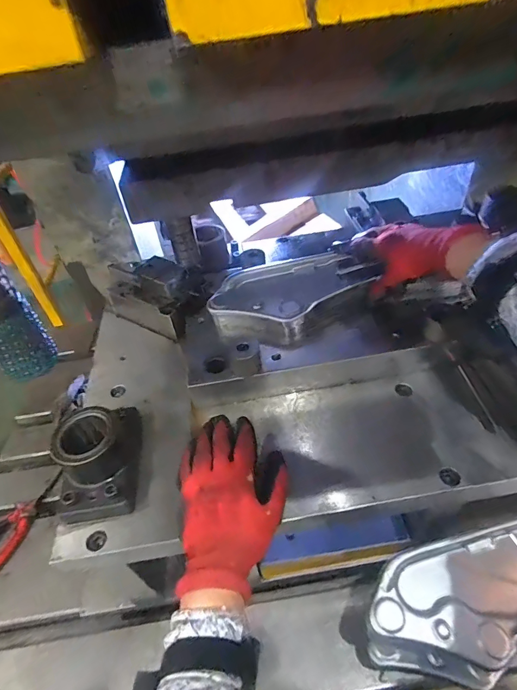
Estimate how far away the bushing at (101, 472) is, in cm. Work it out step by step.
Opposite edges: (94, 406), (94, 520)
Real size ≈ 13.1 cm
Apparent size = 520 − 406 = 114 px
Focal length ≈ 390 px
Distance from the camera = focal length × real size ÷ apparent size = 390 × 13.1 ÷ 114 = 44.8 cm
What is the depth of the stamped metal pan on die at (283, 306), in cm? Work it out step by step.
Opposite edges: (207, 307), (380, 274)
Real size ≈ 25.8 cm
Apparent size = √((380 − 207)² + (307 − 274)²) = 176 px
Distance from the camera = focal length × real size ÷ apparent size = 390 × 25.8 ÷ 176 = 57.2 cm
